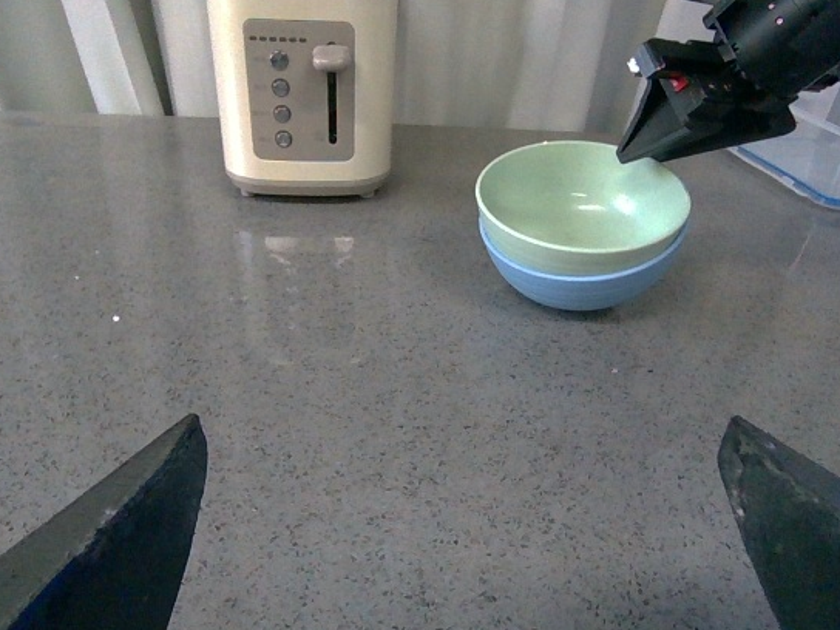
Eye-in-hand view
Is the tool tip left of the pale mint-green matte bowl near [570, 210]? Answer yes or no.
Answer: yes
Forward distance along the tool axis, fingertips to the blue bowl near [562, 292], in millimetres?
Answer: About 280 mm.
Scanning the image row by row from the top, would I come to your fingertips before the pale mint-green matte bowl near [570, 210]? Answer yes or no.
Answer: No.
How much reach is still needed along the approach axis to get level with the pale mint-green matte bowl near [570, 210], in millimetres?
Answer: Estimated 374 mm.
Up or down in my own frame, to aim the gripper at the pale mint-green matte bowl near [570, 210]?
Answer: It's down.
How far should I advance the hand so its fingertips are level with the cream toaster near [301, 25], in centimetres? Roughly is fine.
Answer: I'd say 44 cm.
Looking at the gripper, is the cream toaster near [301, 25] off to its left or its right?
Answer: Left, as far as I can tell.
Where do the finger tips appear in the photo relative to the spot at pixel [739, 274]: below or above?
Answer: The finger tips appear below the spot at pixel [739, 274] in the photo.
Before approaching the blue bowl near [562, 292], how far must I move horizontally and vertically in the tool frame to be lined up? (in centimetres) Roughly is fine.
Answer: Move 10 cm to the right and 12 cm down.
